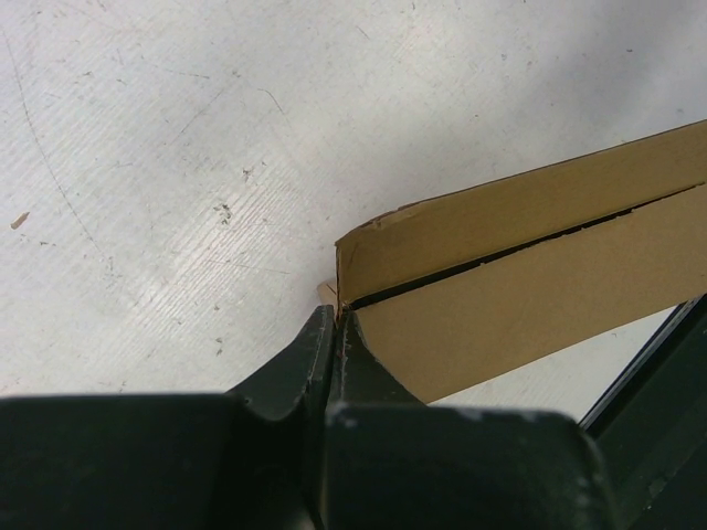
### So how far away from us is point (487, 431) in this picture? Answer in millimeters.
32mm.

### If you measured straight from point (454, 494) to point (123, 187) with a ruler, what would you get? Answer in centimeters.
26.4cm.

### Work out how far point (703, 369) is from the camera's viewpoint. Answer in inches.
11.9in.

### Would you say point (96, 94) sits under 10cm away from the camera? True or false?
False.

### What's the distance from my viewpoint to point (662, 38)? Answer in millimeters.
285mm.

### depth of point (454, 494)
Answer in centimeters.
2.9cm.

